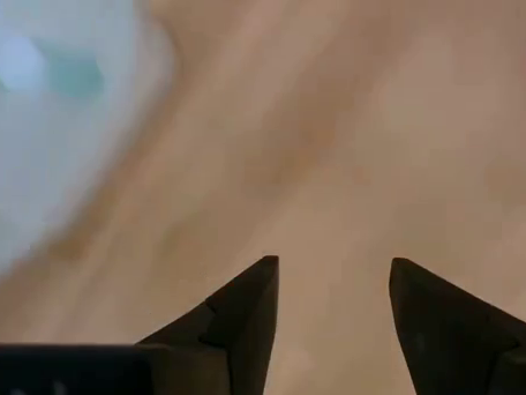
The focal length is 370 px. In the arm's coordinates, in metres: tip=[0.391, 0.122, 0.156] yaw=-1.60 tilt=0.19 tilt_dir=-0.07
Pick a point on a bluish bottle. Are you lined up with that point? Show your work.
Bluish bottle: at (9, 64)
Spot straight below the gripper: (315, 202)
Offset right in the image ~ -0.202 m
Offset up in the image ~ 0.094 m
Image right, in the arm's axes = (cos(yaw), sin(yaw)) = (cos(-1.60), sin(-1.60)) = (-0.029, -1.000)
Image up, in the arm's axes = (-sin(yaw), cos(yaw)) = (1.000, -0.029)
Move = offset right * image right + offset up * image up = -0.202 * (-0.029, -1.000) + 0.094 * (1.000, -0.029) = (0.100, 0.199) m
New position = tip + move = (0.391, 0.122) + (0.100, 0.199) = (0.491, 0.321) m
Distance to move = sqrt(0.100**2 + 0.199**2) = 0.223 m
Lined up (within 0.02 m)? 0.223 >= 0.02, so no
